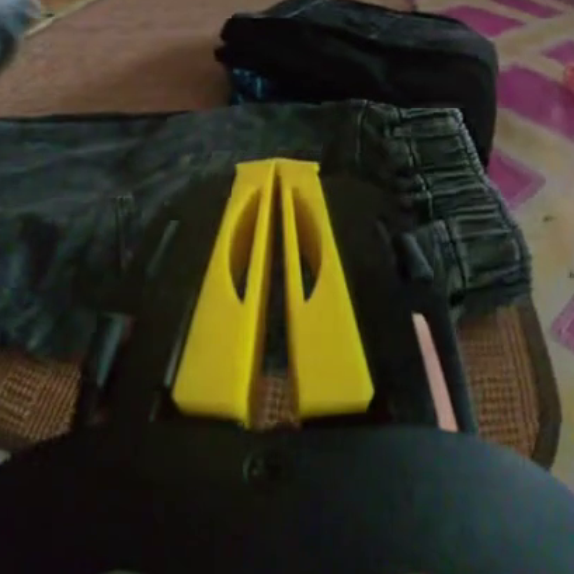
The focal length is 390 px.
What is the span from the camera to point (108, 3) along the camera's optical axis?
0.82 m

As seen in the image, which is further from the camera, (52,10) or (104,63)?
(52,10)

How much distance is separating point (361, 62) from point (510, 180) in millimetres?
215

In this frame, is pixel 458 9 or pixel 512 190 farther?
pixel 458 9

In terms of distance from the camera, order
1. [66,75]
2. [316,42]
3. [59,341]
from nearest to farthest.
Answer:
[59,341], [316,42], [66,75]

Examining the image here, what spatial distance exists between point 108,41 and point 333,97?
55.6 centimetres

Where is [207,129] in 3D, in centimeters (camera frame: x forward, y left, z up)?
(40.1, 8.8, 16.6)

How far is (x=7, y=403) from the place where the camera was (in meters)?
0.26

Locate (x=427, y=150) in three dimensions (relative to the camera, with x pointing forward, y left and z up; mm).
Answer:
(326, -127, 115)

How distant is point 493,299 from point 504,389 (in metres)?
0.07

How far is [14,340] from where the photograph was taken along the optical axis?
27.7 cm

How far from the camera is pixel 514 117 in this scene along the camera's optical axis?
45.7cm

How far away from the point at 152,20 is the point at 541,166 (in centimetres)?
82.0

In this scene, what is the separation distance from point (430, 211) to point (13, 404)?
0.35m

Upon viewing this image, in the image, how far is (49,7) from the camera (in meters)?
0.86

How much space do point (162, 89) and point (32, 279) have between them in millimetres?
358

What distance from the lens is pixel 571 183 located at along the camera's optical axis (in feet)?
1.25

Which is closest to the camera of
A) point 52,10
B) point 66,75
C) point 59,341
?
point 59,341

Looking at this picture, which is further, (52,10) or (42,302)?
(52,10)

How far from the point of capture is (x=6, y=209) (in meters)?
0.36

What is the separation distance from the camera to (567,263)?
32.3 cm

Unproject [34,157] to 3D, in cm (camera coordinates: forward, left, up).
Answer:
(41.7, 31.7, 14.1)

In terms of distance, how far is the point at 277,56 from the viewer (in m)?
0.42
